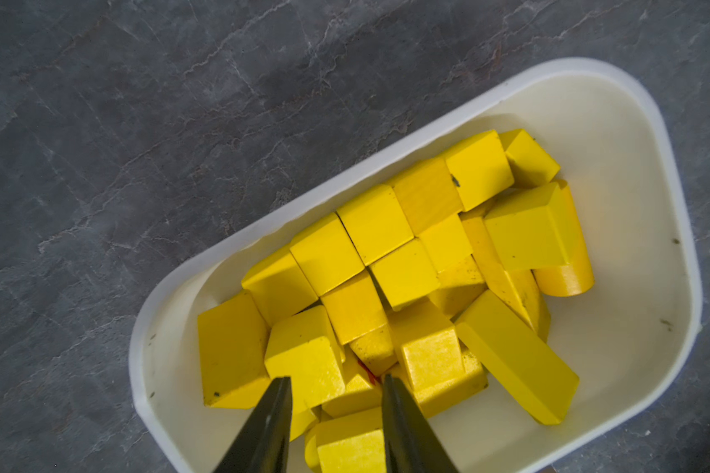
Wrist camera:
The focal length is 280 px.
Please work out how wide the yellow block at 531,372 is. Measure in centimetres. That'd be about 3.2 centimetres.
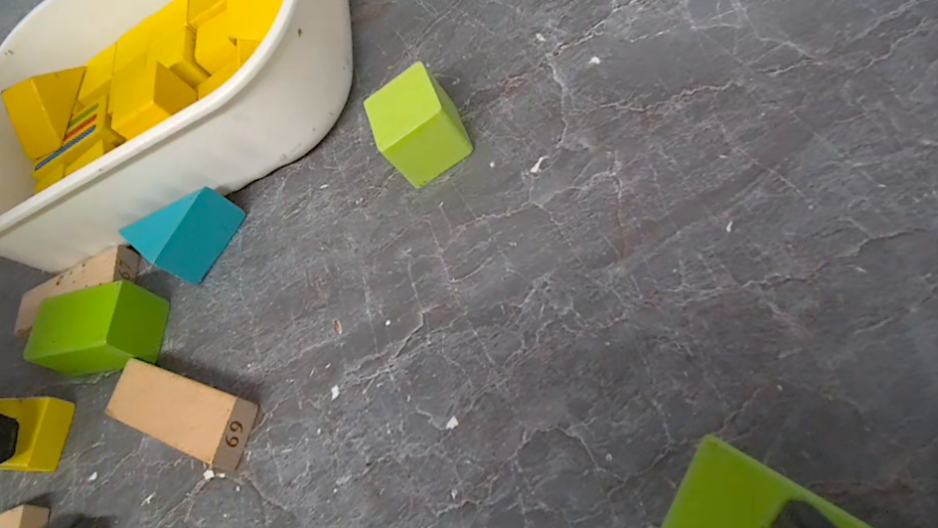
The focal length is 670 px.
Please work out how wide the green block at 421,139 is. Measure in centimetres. That'd be about 3.3 centimetres.
